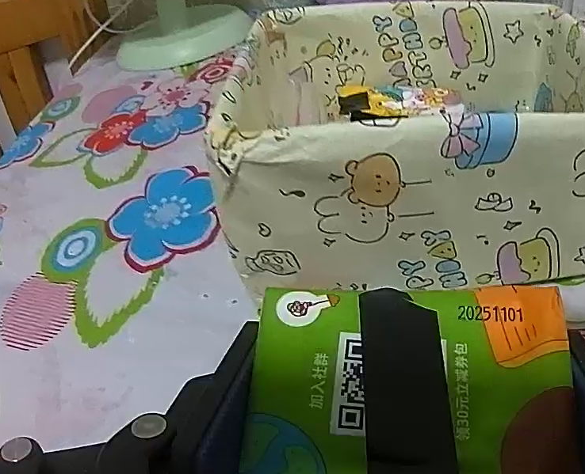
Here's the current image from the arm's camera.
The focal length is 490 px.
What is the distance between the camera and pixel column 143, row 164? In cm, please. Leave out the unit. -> 35.8
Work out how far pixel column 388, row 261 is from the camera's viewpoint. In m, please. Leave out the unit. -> 0.206
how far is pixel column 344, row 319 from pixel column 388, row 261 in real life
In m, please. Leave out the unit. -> 0.102
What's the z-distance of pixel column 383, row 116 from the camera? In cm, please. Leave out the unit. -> 25.6
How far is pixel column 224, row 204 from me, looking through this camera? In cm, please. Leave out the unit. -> 18.8
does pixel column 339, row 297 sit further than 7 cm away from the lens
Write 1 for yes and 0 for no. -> 1
